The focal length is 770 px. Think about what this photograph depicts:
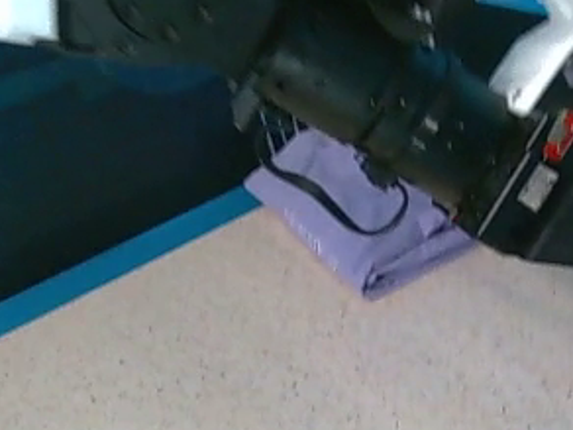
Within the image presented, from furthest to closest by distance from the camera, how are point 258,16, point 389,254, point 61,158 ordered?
point 61,158 → point 389,254 → point 258,16

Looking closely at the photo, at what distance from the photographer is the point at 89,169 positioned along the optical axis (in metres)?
0.83

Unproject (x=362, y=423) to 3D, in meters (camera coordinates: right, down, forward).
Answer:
(0.053, 0.148, 0.535)

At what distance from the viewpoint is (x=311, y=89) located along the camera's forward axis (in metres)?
0.31

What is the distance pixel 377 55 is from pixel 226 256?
485 millimetres

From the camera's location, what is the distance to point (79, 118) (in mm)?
807

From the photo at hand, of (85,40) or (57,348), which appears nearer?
(85,40)

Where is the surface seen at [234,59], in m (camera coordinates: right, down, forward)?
(-0.018, -0.056, 0.294)

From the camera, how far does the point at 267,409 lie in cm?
57.2

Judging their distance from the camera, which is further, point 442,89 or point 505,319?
point 505,319

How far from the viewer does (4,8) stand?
0.934ft

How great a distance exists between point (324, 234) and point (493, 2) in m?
0.34

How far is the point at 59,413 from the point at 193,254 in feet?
0.72

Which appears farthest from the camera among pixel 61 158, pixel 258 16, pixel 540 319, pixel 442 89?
pixel 61 158

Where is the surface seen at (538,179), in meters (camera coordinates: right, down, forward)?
(0.105, -0.015, 0.313)

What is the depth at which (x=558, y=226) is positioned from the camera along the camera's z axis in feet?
1.08

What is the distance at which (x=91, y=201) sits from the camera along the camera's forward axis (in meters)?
0.84

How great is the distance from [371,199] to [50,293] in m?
0.34

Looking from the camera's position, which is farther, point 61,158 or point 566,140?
point 61,158

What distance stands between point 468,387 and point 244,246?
313mm

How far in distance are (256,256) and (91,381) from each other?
196mm

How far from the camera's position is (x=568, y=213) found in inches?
12.95

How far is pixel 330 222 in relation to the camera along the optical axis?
28.10 inches
